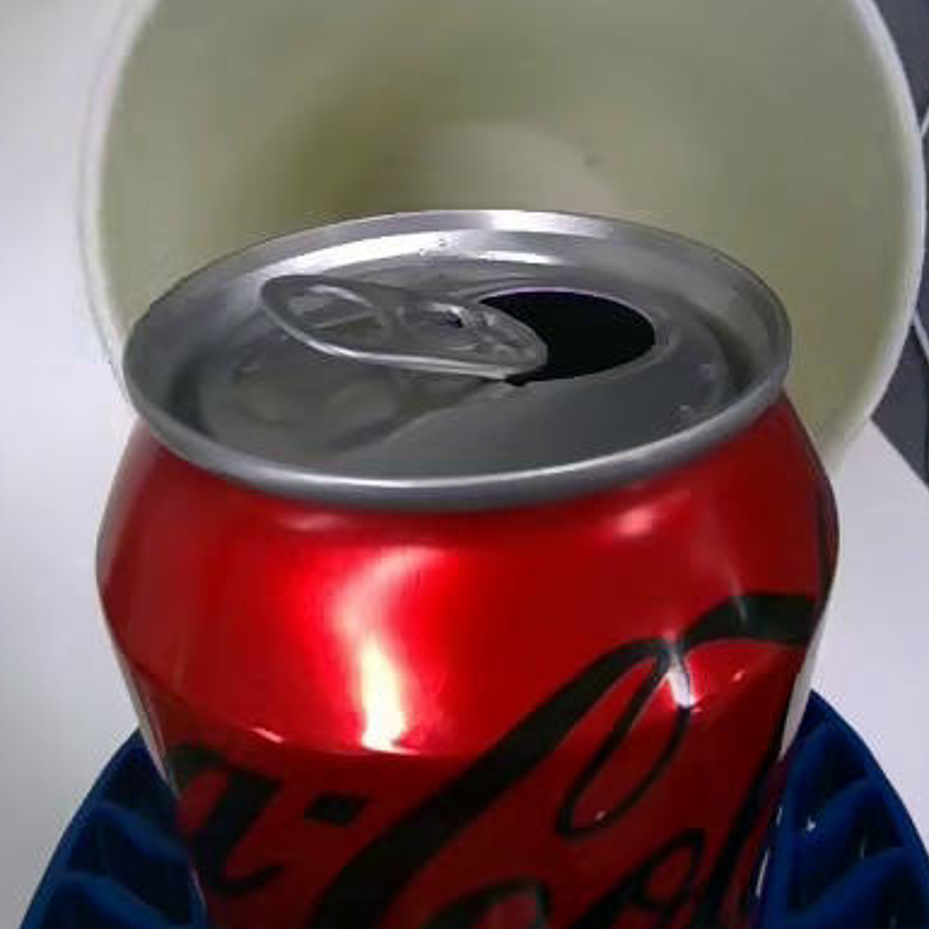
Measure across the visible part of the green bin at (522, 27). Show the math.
Real size ~ 19.9 cm
Edges: (107, 58), (920, 151)
Size in the image = sqrt((920 - 107)**2 + (151 - 58)**2) = 818 px
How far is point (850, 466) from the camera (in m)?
0.456
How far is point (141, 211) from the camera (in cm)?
25.1
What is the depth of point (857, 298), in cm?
24.8
